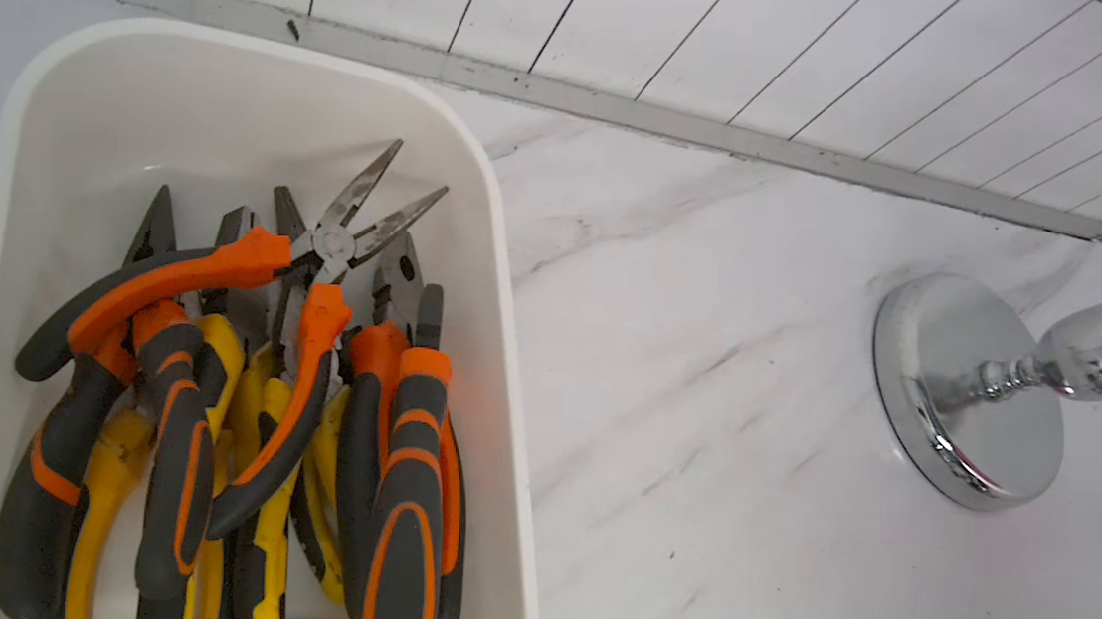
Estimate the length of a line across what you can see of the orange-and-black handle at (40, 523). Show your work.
True span ≈ 7.9 cm
Edge pixels: (11, 618), (96, 349)
Apparent span = sqrt((96 - 11)^2 + (618 - 349)^2) = 282 px
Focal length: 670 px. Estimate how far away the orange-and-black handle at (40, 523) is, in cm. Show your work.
Distance from the camera = focal length * true span / apparent span = 670 * 7.9 / 282 = 18.8 cm
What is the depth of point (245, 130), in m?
0.27
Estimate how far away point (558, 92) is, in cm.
40.3
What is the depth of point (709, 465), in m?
0.35
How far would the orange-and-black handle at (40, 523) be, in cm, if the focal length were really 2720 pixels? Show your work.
Distance from the camera = focal length * true span / apparent span = 2720 * 7.9 / 282 = 76.2 cm
